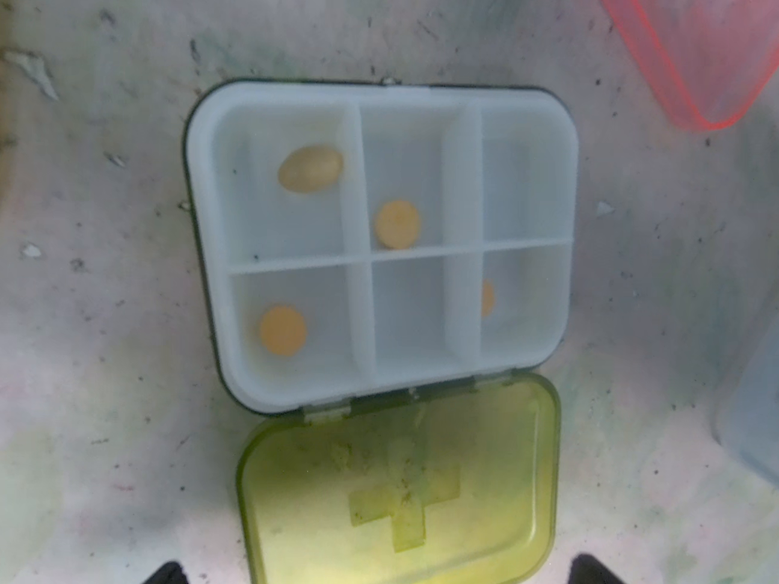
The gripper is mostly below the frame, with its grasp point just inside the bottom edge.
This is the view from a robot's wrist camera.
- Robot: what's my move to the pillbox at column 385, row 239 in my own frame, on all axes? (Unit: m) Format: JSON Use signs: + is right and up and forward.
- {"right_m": 0.003, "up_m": 0.064, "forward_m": 0.038}
